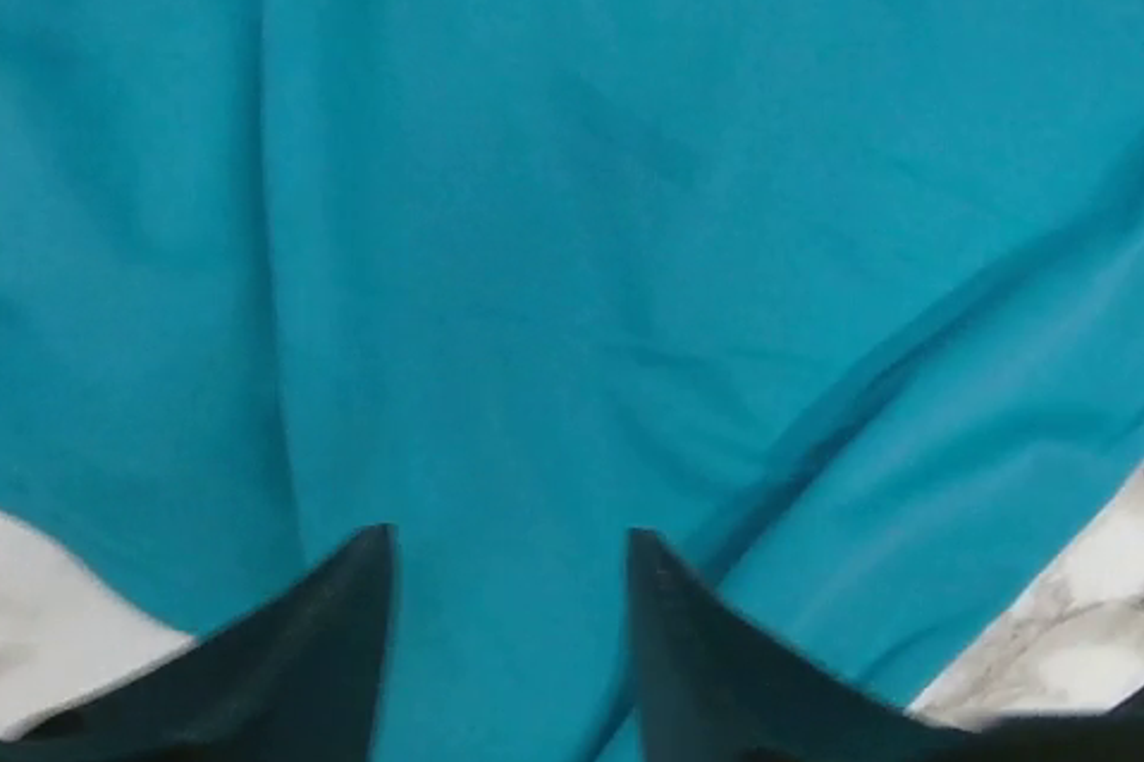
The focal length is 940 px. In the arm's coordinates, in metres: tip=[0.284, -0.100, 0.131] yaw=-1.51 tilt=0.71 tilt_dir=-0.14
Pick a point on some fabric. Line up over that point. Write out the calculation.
Fabric: at (798, 211)
Going straight down, the gripper lands at: (458, 425)
Offset right in the picture ≈ 0.098 m
Offset up in the picture ≈ 0.058 m
Picture right, in the arm's axes = (cos(yaw), sin(yaw)) = (cos(-1.51), sin(-1.51)) = (0.061, -0.998)
Picture up, in the arm's axes = (-sin(yaw), cos(yaw)) = (0.998, 0.061)
Move = offset right * picture right + offset up * picture up = 0.098 * (0.061, -0.998) + 0.058 * (0.998, 0.061) = (0.064, -0.094) m
Target = tip + move = (0.284, -0.100) + (0.064, -0.094) = (0.348, -0.194) m
Distance to move = sqrt(0.064^2 + (-0.094)^2) = 0.114 m
Lined up to begin with (within 0.02 m)? 0.114 >= 0.02, so no
